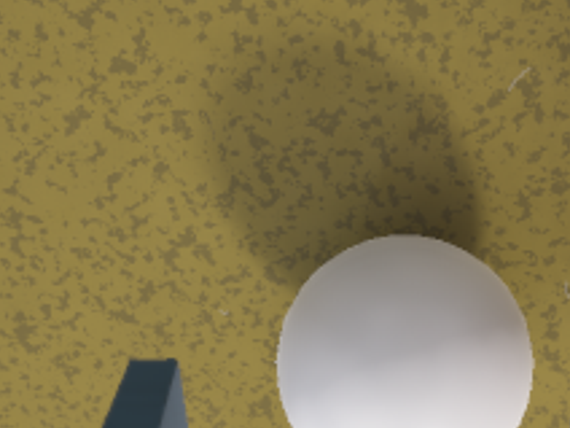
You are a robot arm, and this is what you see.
Between the spot at 146,122 and the ball at 404,364, which is further from where the shot was taken?
=> the spot at 146,122
what is distance of the spot at 36,170 to the camera
=> 23 centimeters
Estimate how far from the lens the spot at 221,162 is.
=> 23 centimeters
Find the distance between the spot at 275,149 and the camera.
=> 22 centimeters
